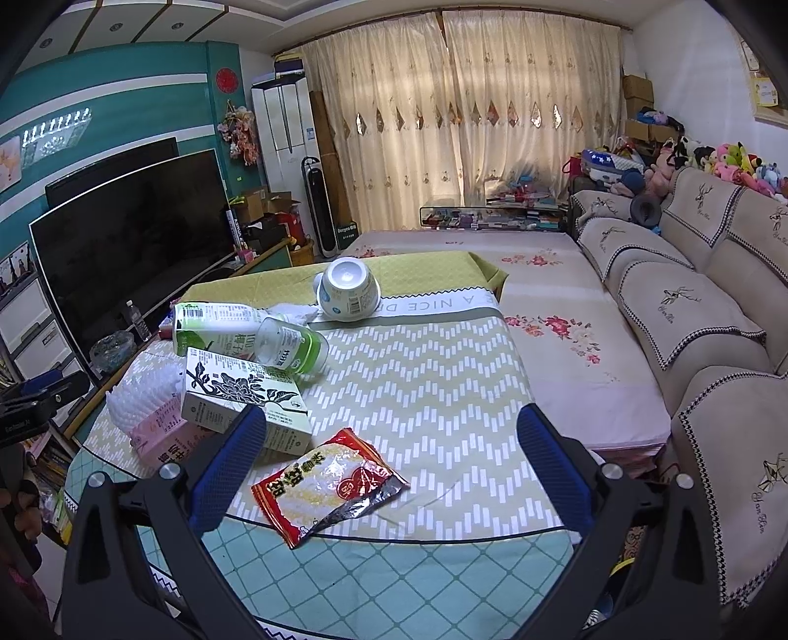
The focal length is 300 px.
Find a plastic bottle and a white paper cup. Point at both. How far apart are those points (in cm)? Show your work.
Plastic bottle: pixel (135, 314), depth ≈ 115.8 cm
White paper cup: pixel (348, 290), depth ≈ 39.6 cm
Gap across the image ≈ 127.0 cm
Depth gap = 115.8 - 39.6 = 76.2 cm
Total distance = sqrt(gap across the image^2 + depth gap^2) = sqrt(127.0^2 + 76.2^2) = 148.1 cm
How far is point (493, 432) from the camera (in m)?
0.244
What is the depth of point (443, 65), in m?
1.948
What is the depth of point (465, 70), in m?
1.926
